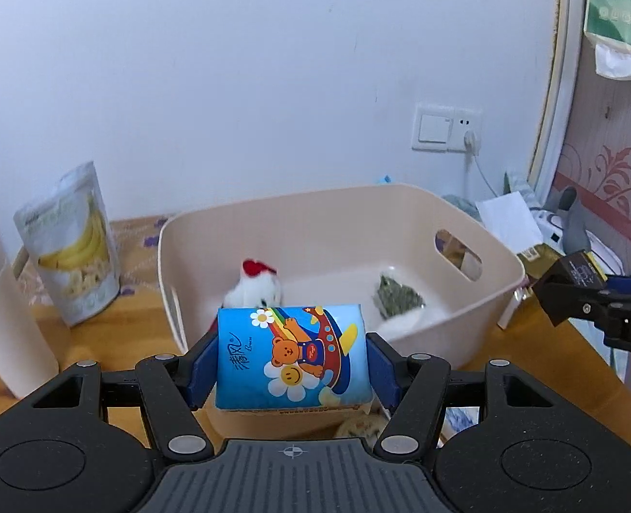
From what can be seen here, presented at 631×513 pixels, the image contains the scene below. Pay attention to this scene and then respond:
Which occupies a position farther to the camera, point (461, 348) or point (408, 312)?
point (408, 312)

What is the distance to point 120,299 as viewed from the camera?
377 millimetres

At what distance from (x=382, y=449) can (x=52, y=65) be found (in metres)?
0.57

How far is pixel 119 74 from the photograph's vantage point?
40.7 centimetres

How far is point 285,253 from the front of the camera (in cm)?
39.1

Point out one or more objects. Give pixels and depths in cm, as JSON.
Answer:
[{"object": "cream plastic basket", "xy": [342, 207], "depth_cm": 39.1}, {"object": "blue tissue pack", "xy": [295, 356], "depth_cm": 13.4}, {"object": "small green packet", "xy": [397, 300], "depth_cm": 36.8}, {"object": "wooden table", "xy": [532, 348], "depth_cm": 35.6}, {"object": "pale wall", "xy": [222, 82], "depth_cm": 46.8}, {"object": "banana chip pouch", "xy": [73, 247], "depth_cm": 31.5}]

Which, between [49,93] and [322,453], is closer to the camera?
[322,453]

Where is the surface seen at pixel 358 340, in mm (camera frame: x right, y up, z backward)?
(17, -33, -141)

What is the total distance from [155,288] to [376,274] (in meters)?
0.27

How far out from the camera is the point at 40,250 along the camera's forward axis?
280 millimetres

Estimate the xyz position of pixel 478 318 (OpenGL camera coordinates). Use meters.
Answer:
(0.123, -0.046, -0.249)

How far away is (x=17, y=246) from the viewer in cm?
46.8

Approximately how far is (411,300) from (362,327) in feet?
0.79

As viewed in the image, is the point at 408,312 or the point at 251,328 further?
the point at 408,312

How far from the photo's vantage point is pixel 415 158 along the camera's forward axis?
653 millimetres

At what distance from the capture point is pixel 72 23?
1.099 ft

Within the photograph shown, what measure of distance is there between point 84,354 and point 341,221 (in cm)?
31.3

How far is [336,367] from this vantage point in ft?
0.44
